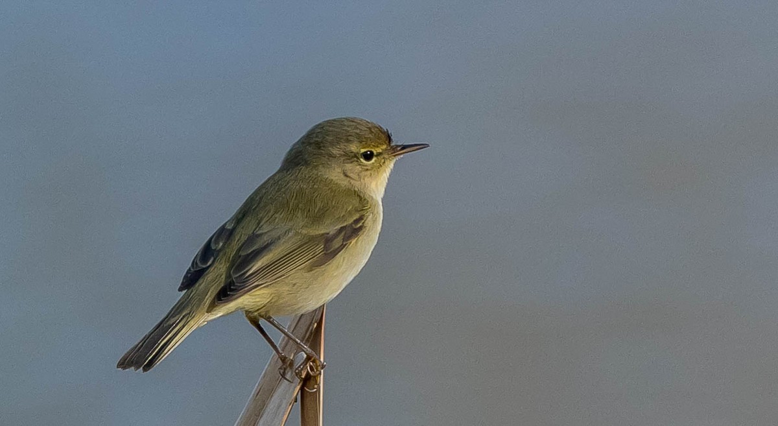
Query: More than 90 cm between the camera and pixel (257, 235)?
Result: nope
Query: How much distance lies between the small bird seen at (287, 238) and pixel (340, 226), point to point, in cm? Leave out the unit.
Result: 1.7
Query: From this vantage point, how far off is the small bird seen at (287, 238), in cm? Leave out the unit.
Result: 35.0
